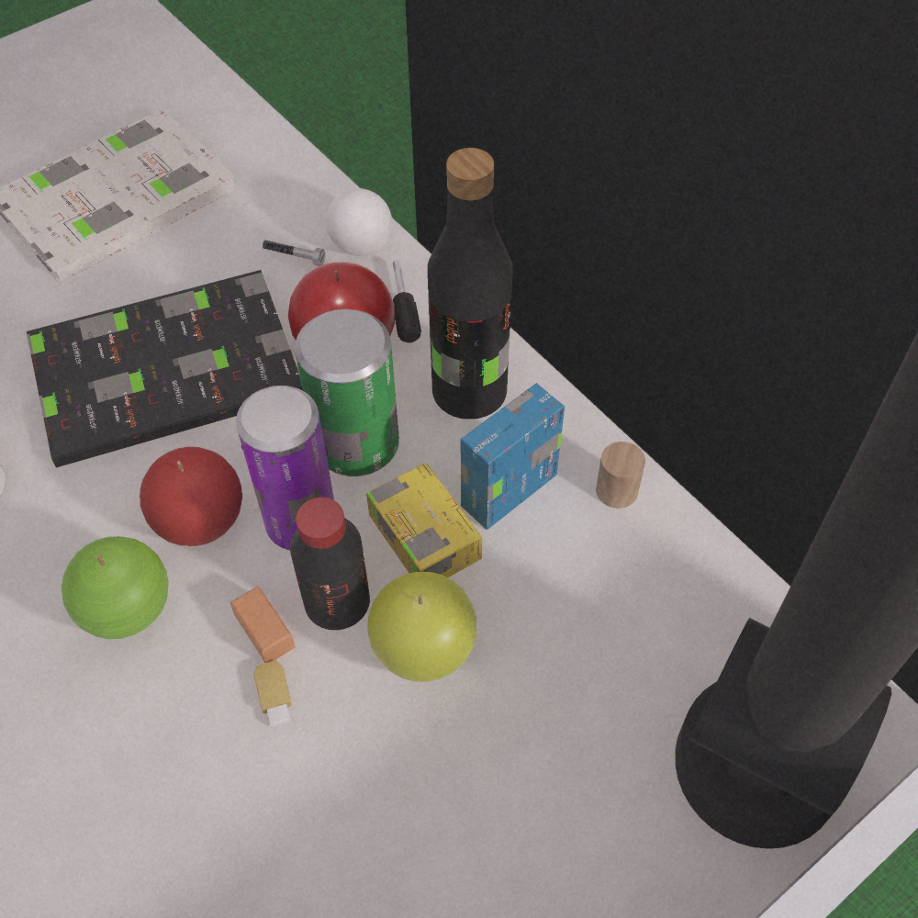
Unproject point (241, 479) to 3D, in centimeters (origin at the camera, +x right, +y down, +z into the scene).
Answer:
(-16.5, 1.6, 85.9)

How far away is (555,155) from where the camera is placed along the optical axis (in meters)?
1.410

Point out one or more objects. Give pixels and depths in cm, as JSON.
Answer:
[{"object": "bottle", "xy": [469, 295], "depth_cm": 77.4}, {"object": "box", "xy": [510, 455], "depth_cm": 77.7}]

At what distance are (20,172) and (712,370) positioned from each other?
31.67 inches

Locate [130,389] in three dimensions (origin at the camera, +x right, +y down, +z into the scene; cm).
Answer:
(-25.9, -5.5, 89.4)

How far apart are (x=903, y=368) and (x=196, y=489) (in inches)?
20.64

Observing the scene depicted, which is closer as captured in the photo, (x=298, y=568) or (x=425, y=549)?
(x=298, y=568)

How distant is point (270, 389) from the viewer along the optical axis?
2.420 ft

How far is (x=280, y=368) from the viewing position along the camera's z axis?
0.905 m

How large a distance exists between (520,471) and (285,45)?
6.535 ft

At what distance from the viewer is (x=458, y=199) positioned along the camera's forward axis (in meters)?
0.725

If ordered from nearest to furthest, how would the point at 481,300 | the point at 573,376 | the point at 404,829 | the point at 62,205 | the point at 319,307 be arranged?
the point at 404,829 → the point at 481,300 → the point at 319,307 → the point at 62,205 → the point at 573,376

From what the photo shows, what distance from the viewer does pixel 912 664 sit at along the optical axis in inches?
53.88

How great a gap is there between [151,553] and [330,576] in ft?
0.442

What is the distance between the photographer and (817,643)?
507mm

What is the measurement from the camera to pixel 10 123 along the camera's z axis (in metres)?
1.094

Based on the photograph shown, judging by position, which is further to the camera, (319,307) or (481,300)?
(319,307)

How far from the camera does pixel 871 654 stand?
19.39 inches
